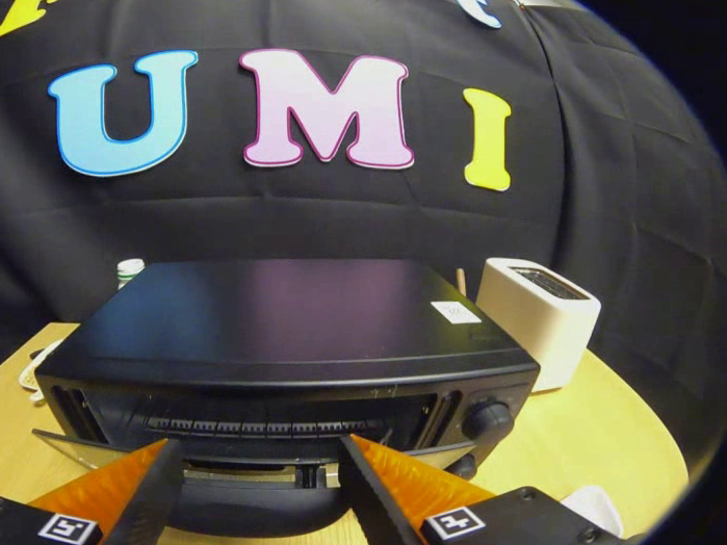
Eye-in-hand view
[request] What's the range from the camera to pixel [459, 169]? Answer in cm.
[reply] 77.6
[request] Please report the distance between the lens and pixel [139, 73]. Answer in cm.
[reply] 46.8
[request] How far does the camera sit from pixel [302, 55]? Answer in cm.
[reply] 57.6
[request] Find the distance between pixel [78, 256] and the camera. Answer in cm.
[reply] 53.6
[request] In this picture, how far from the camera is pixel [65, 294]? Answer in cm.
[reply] 53.8
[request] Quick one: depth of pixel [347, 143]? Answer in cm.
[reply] 67.2
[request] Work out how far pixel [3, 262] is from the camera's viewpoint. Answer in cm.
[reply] 43.0
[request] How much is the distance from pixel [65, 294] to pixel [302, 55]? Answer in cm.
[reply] 80.4
